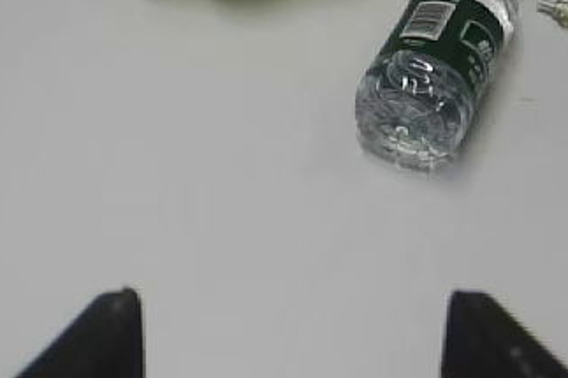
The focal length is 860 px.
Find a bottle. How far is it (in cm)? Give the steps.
Location: (421, 90)
Endpoints: (402, 19), (496, 66)
Apparent size = sqrt((496 - 402)^2 + (66 - 19)^2) = 105 px
Physical size ≈ 5.5 cm
Distance from the camera = focal length * physical size / apparent size = 860 * 5.5 / 105 = 45.0 cm
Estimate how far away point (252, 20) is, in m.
0.538
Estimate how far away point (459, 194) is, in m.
0.438
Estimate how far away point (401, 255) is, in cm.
41.4
